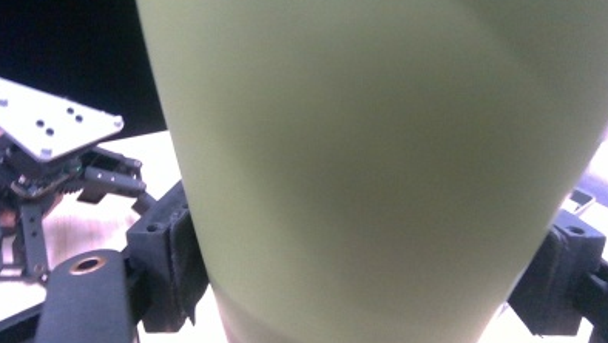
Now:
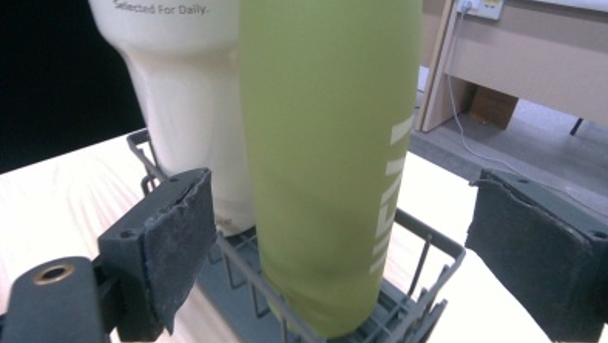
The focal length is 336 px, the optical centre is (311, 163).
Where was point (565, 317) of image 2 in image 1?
on the gripper
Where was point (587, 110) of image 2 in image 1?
out of view
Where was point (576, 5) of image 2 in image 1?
out of view
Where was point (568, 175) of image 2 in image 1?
out of view
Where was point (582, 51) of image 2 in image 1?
out of view
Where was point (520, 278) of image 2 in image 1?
on the gripper
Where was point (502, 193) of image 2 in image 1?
on the gripper
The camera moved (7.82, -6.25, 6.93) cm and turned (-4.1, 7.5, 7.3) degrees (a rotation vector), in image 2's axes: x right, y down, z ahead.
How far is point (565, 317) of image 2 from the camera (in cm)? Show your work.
Match in image 1: it moves with the camera, so can't triangulate
Estimated depth ≈ 6.7 cm
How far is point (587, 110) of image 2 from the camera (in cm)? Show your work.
Match in image 1: out of view, so can't triangulate
Estimated depth ≈ 125.4 cm
